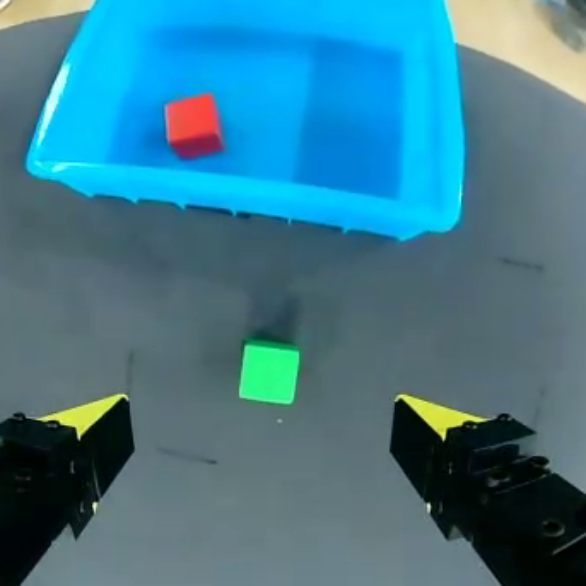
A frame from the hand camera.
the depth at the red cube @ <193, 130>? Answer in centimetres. The camera is 19.8 cm from the red cube @ <193, 130>.
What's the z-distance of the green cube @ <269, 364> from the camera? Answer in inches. Estimated at 7.5 in.
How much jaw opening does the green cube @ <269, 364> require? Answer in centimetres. Looks like 2.9 cm.
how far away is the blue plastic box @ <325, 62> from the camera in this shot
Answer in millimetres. Estimated at 229 mm.
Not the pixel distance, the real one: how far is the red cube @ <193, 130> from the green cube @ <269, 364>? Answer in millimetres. Estimated: 141 mm.
